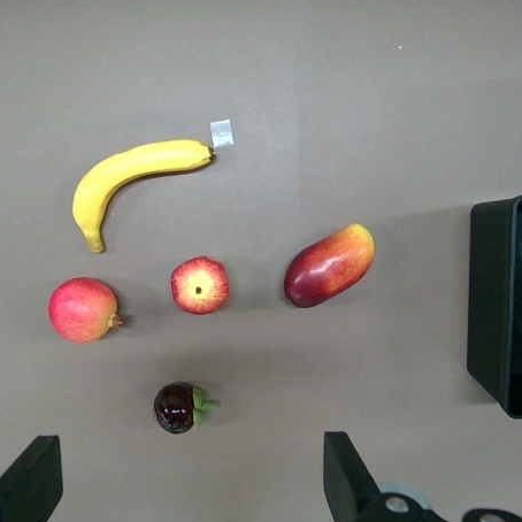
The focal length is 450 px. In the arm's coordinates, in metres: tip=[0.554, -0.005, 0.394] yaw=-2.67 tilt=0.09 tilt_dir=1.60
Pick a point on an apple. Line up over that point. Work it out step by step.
Apple: at (200, 288)
Where the gripper would land: (226, 278)
Error right in the image ≈ -0.027 m
Error up in the image ≈ -0.007 m
Image right, in the arm's axes = (cos(yaw), sin(yaw)) = (cos(-2.67), sin(-2.67)) = (-0.891, -0.454)
Image up, in the arm's axes = (-sin(yaw), cos(yaw)) = (0.454, -0.891)
Move = error right × image right + error up × image up = -0.027 × (-0.891, -0.454) + (-0.007) × (0.454, -0.891) = (0.021, 0.018) m
Goal = tip + move = (0.554, -0.005) + (0.021, 0.018) = (0.575, 0.013) m
Length of the move = √(0.021² + 0.018²) = 0.028 m
Lined up to begin with (within 0.02 m)? 0.028 ≥ 0.02, so no
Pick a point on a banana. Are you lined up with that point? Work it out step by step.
Banana: at (169, 155)
Where the gripper would land: (226, 278)
Error right in the image ≈ -0.062 m
Error up in the image ≈ 0.140 m
Image right, in the arm's axes = (cos(yaw), sin(yaw)) = (cos(-2.67), sin(-2.67)) = (-0.891, -0.454)
Image up, in the arm's axes = (-sin(yaw), cos(yaw)) = (0.454, -0.891)
Move = error right × image right + error up × image up = -0.062 × (-0.891, -0.454) + 0.140 × (0.454, -0.891) = (0.119, -0.097) m
Goal = tip + move = (0.554, -0.005) + (0.119, -0.097) = (0.673, -0.102) m
Length of the move = √(0.119² + (-0.097)²) = 0.154 m
Lined up (within 0.02 m)? 0.154 ≥ 0.02, so no
